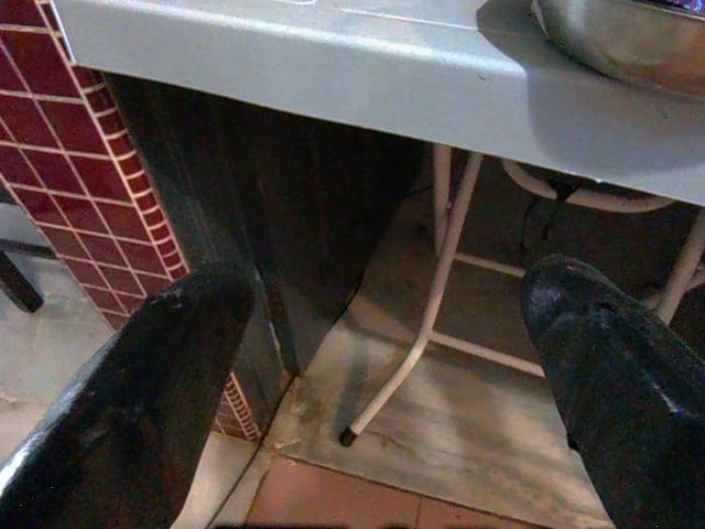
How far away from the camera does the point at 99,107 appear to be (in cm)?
33.1

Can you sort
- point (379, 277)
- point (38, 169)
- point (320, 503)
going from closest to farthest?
point (38, 169) → point (320, 503) → point (379, 277)

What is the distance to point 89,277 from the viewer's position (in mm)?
504

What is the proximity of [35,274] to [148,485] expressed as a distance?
1.213 meters

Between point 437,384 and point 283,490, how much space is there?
0.338 metres

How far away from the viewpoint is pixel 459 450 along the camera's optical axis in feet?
2.595

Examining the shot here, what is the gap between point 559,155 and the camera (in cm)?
19.6

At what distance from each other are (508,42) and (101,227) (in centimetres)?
39.5

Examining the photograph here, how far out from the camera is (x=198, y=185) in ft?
1.482

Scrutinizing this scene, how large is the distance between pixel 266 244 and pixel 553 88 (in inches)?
17.89

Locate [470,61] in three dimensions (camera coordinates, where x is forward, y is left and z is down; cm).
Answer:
(18.8, -4.9, -8.6)

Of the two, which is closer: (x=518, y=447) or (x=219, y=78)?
(x=219, y=78)

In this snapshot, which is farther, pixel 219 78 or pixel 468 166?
pixel 468 166

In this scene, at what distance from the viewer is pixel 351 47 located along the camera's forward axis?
0.665ft

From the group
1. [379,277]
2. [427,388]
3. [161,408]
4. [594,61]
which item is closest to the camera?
[161,408]

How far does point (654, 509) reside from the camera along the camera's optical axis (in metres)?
0.061

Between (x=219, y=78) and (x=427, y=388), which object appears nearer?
(x=219, y=78)

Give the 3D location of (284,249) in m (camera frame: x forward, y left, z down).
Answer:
(0.628, 0.100, -0.021)

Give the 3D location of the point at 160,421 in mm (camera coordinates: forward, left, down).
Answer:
(62, 27, 22)

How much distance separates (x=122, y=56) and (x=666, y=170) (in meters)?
0.287

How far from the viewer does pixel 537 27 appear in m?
0.207

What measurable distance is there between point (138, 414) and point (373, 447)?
802 mm

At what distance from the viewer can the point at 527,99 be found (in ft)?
0.611
